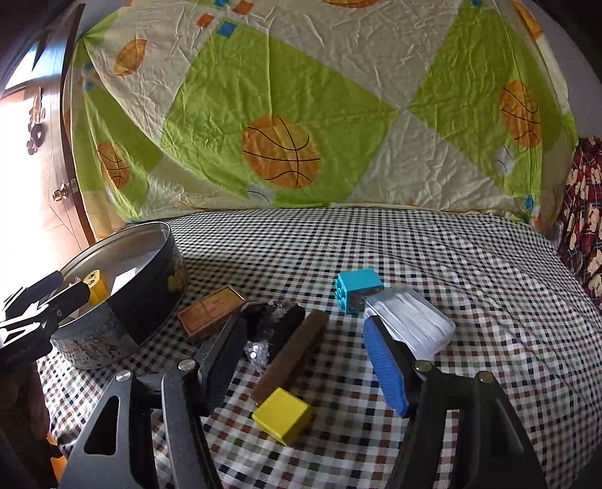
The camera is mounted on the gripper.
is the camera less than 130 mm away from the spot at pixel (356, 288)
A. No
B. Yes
A
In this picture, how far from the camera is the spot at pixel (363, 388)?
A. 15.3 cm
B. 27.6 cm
A
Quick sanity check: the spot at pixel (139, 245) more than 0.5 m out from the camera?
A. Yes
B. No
B
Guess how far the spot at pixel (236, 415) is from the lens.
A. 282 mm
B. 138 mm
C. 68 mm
B
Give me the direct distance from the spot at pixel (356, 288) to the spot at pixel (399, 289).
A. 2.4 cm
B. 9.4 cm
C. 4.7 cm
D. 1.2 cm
C
